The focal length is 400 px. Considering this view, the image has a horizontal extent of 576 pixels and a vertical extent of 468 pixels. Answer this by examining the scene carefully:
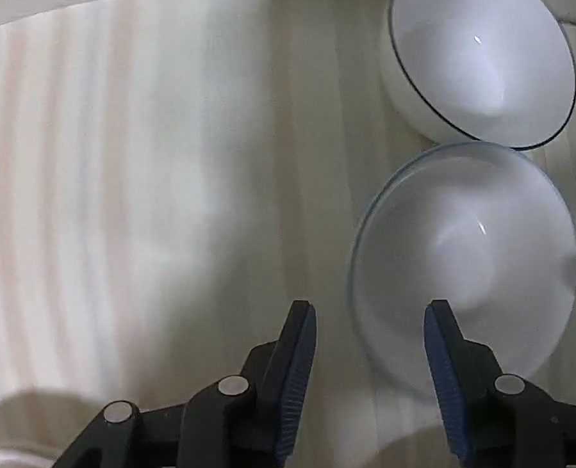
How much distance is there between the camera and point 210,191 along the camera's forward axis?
19.7 centimetres

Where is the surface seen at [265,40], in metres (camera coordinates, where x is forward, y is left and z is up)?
(0.199, 0.016, 0.106)

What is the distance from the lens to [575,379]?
0.704 feet

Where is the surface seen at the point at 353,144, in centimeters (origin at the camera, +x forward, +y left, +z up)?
(20.3, -3.4, 4.8)

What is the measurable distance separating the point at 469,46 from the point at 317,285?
174 millimetres

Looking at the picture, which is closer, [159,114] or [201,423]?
[201,423]

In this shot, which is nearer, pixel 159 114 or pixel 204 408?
pixel 204 408

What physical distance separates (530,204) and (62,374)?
0.263 metres

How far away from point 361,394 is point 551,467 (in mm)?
165

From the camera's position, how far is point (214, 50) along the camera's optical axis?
0.644 feet

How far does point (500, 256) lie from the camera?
0.598 feet

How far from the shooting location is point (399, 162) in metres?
0.205

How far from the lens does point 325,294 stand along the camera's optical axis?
0.202 metres

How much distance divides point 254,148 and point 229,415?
0.150 metres

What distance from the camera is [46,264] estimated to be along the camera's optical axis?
18.9cm

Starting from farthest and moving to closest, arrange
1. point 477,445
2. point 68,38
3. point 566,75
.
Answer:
1. point 68,38
2. point 566,75
3. point 477,445

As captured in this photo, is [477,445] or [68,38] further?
[68,38]

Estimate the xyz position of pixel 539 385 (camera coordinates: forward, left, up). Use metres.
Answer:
(0.212, -0.163, -0.107)

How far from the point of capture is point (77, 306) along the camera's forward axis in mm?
190

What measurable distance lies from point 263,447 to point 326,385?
0.142 metres

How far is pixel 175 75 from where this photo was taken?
0.638 ft

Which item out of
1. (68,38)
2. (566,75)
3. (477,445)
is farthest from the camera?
(68,38)

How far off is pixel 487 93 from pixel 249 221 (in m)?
0.164
